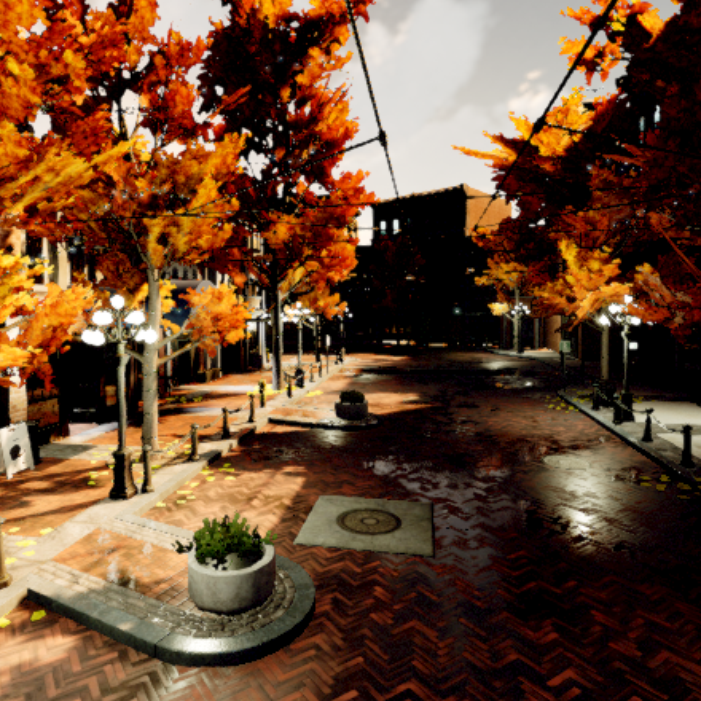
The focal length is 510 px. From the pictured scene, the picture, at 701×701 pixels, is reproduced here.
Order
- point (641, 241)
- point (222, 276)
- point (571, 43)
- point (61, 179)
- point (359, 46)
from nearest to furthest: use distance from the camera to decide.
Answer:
point (359, 46) → point (61, 179) → point (571, 43) → point (641, 241) → point (222, 276)

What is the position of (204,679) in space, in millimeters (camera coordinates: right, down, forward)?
(-1432, 3172, 4937)

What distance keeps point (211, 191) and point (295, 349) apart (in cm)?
3405

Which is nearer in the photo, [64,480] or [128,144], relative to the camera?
[128,144]

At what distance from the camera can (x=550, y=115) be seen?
2068cm

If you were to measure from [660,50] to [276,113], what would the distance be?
12.7 metres

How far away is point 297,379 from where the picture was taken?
22.3 metres

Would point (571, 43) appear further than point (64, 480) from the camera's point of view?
Yes

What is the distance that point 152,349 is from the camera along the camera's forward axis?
442 inches

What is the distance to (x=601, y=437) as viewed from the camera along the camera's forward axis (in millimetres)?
14516

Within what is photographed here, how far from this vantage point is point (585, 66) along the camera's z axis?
11.4 metres

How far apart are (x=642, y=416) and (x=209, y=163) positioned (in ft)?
47.8

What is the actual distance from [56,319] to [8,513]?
15.4 ft

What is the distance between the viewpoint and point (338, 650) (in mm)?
5442

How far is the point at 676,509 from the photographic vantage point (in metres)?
9.53

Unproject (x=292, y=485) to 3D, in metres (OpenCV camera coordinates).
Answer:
(-1.23, 2.71, 10.36)

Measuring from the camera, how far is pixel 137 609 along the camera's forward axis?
18.9 ft

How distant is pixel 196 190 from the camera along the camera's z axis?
11.0 metres

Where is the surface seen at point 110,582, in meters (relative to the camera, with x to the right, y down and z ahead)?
(-3.08, 2.94, 6.35)

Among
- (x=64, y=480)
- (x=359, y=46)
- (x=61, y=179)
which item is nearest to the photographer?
(x=359, y=46)

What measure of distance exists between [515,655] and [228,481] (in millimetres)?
6545

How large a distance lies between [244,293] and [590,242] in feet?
58.4

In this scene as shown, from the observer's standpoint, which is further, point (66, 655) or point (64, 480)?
point (64, 480)
